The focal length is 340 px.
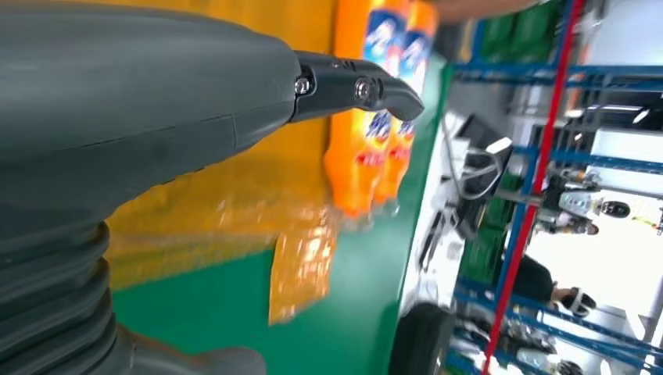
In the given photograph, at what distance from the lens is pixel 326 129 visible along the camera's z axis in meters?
0.432

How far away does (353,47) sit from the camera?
1.200 feet
